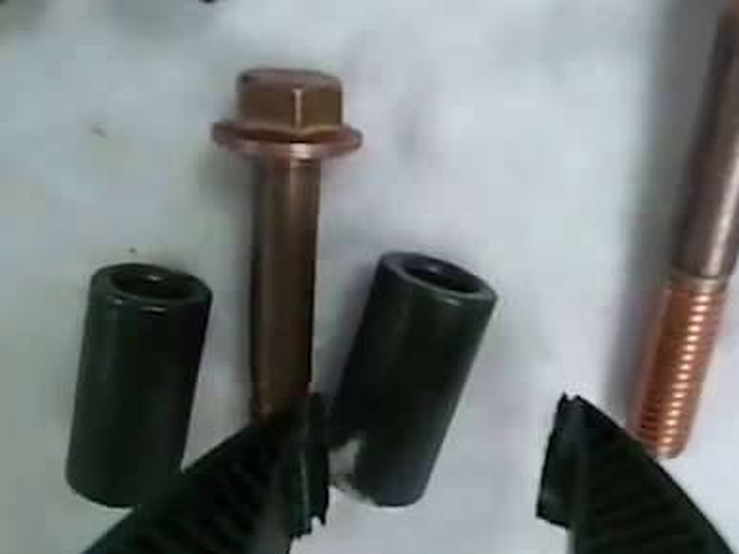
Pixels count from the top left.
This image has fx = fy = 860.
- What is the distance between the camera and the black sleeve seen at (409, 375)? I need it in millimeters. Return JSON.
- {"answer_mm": 120}
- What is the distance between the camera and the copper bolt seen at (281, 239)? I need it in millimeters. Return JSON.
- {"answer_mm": 123}
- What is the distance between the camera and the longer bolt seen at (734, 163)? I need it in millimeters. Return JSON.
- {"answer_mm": 112}
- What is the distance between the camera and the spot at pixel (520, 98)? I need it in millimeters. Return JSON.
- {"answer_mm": 124}
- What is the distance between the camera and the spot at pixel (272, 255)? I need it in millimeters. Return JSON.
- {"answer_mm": 124}
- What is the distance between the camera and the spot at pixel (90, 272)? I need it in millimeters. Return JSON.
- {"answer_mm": 140}
